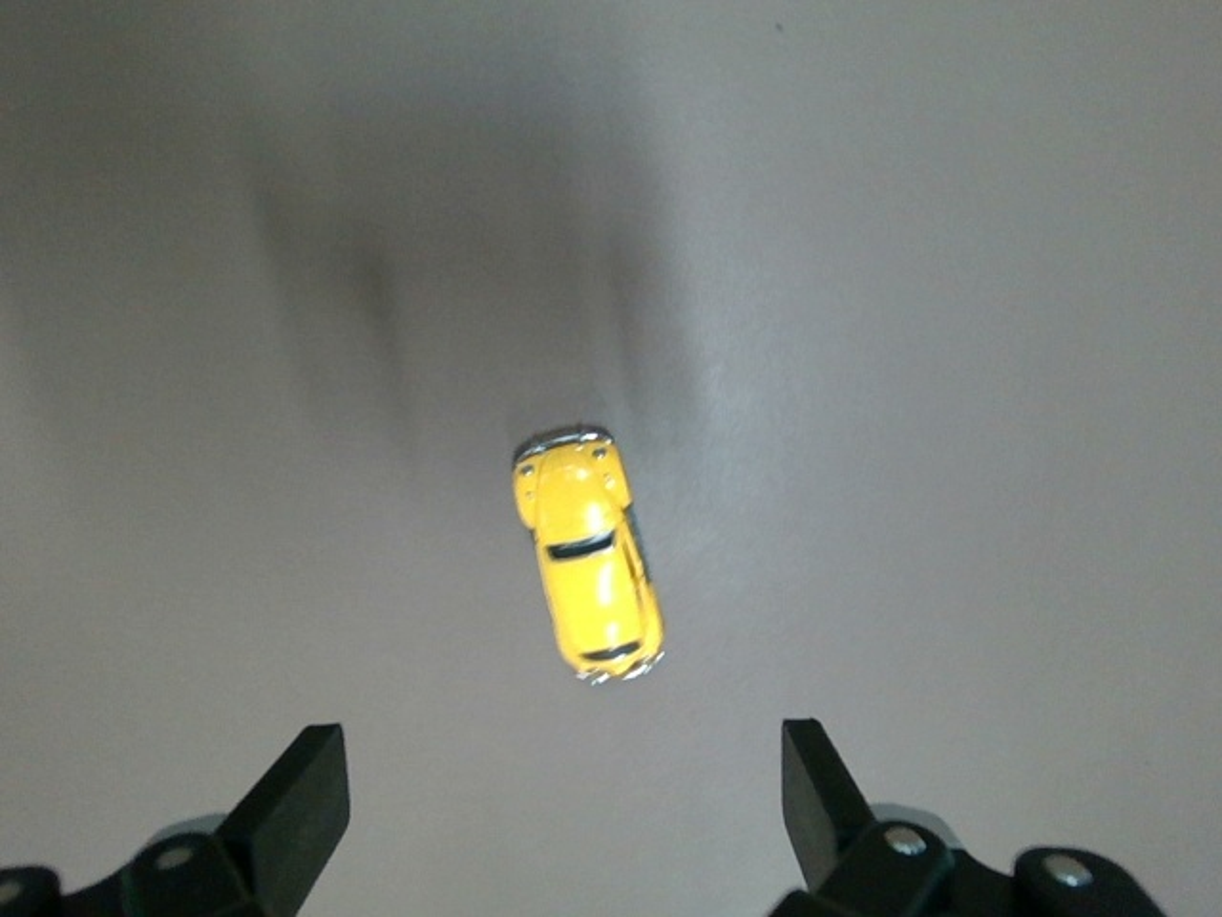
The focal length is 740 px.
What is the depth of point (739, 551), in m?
0.322
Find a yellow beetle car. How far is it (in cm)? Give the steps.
Position in the image: (569, 482)
Edges: (556, 431), (618, 677)
Span in pixels = sqrt((618 - 556)^2 + (677 - 431)^2) = 254 px
Actual span ≈ 10.7 cm
Distance from the camera = focal length * actual span / span in pixels = 740 * 10.7 / 254 = 31.2 cm
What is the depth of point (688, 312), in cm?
29.8
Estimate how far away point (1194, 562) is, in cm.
32.5
